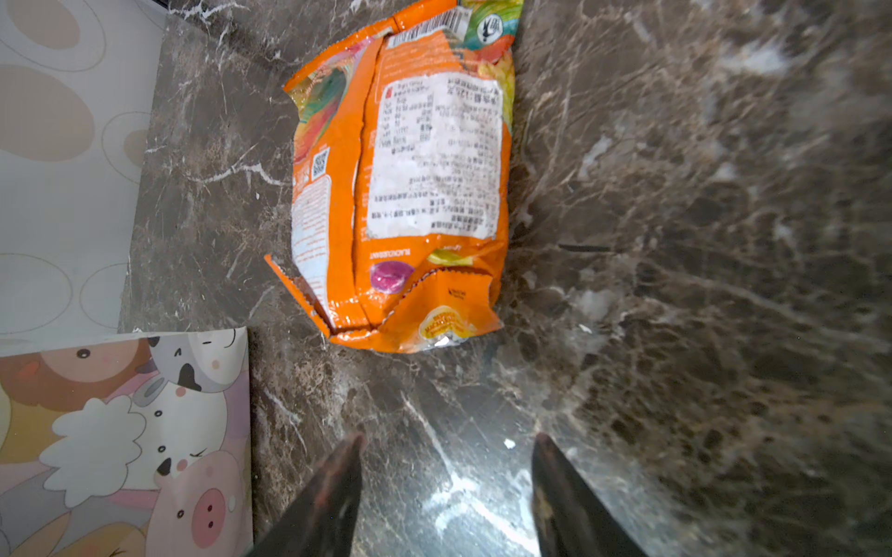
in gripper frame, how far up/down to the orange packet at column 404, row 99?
9.0 centimeters up
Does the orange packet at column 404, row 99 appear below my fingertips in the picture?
No
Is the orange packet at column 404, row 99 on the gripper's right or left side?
Left
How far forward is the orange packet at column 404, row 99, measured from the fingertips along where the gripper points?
7.1 centimeters
